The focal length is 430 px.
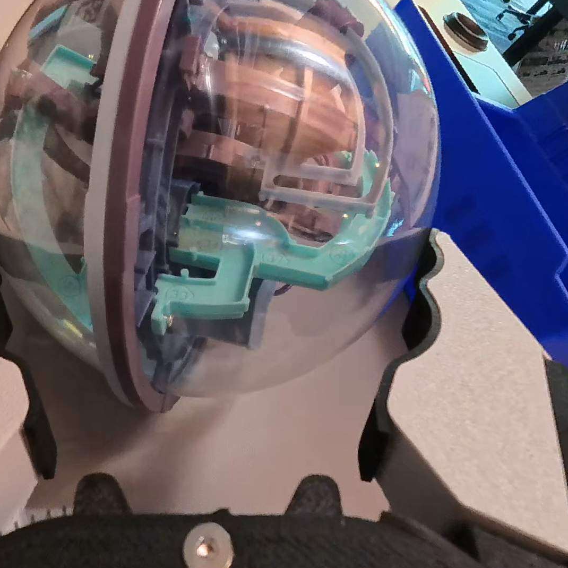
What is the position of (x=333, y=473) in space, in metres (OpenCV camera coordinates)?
(0.020, 0.089, 0.222)

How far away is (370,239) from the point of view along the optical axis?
107 millimetres

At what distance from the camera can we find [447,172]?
29.5 cm

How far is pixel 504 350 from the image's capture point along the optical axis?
92 millimetres

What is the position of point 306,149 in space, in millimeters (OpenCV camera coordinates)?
(4, -30, 93)

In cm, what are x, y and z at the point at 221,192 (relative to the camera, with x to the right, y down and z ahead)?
(-1.4, -2.0, 8.8)

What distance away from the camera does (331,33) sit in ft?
0.320

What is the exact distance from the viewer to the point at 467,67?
66.3cm

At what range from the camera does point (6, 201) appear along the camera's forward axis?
0.090 m

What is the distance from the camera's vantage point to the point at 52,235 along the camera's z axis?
0.286 feet

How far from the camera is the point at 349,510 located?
0.716ft

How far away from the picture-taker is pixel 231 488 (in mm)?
191
